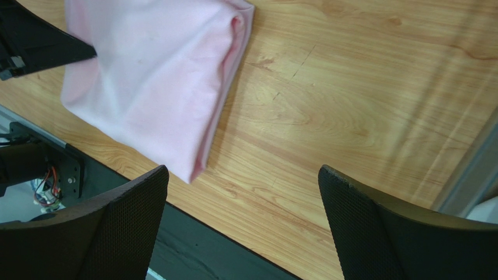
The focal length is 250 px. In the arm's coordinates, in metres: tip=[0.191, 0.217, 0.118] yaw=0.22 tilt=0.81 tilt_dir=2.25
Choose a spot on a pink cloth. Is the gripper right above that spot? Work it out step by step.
Pink cloth: at (146, 91)
Where the gripper would land: (292, 139)
Offset right in the image ≈ -0.170 m
Offset up in the image ≈ 0.047 m
Image right, in the arm's axes = (cos(yaw), sin(yaw)) = (cos(0.22), sin(0.22)) = (0.976, 0.218)
Image up, in the arm's axes = (-sin(yaw), cos(yaw)) = (-0.218, 0.976)
Move = offset right × image right + offset up × image up = -0.170 × (0.976, 0.218) + 0.047 × (-0.218, 0.976) = (-0.176, 0.009) m
Goal = tip + move = (0.191, 0.217) + (-0.176, 0.009) = (0.015, 0.226) m
Distance to move = √((-0.176)² + 0.009²) = 0.176 m
Lined up (within 0.02 m)? 0.176 ≥ 0.02, so no
